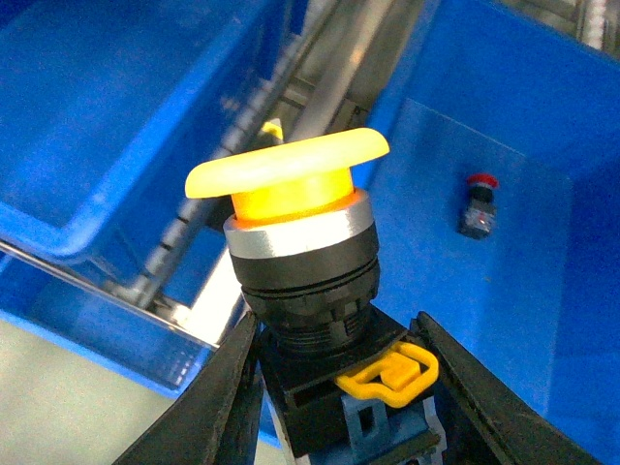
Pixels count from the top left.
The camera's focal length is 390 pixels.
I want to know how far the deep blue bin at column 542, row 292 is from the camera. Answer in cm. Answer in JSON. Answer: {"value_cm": 45.7}
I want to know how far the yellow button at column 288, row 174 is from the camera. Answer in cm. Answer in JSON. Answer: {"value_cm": 6.8}
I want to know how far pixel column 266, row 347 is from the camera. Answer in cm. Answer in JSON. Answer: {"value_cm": 8.3}
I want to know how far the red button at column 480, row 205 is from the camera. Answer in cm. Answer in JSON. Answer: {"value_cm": 45.8}
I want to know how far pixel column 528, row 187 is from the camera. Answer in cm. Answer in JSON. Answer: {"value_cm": 51.5}
